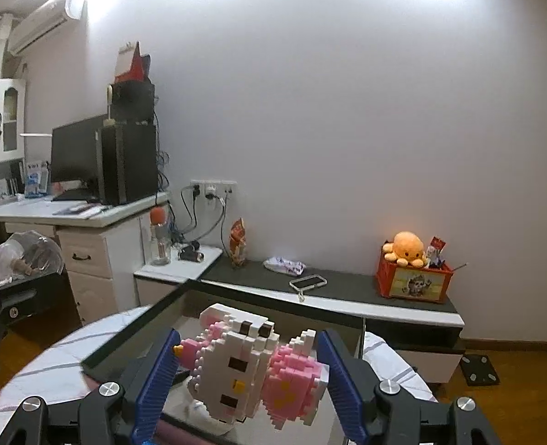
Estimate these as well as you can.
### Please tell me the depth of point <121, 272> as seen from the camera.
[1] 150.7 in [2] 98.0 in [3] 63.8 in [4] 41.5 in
[4]

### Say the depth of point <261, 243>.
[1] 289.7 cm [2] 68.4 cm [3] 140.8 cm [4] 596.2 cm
[3]

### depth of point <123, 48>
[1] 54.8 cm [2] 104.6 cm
[2]

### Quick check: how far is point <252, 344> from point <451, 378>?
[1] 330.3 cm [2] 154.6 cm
[2]

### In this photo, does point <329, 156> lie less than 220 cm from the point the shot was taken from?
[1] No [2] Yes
[2]

